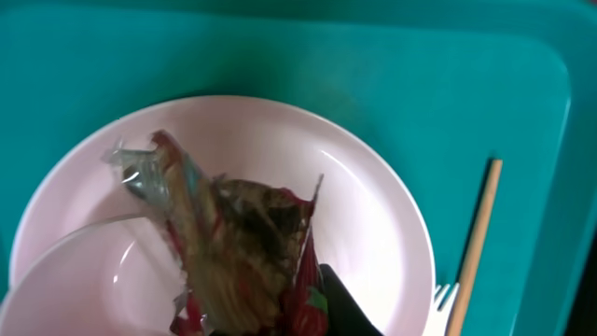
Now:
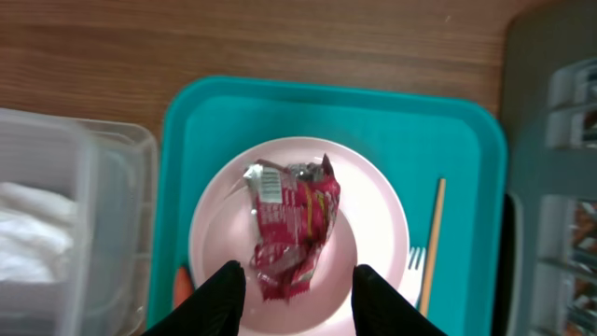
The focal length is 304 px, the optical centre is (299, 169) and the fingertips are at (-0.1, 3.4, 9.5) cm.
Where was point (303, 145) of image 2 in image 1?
[237, 110]
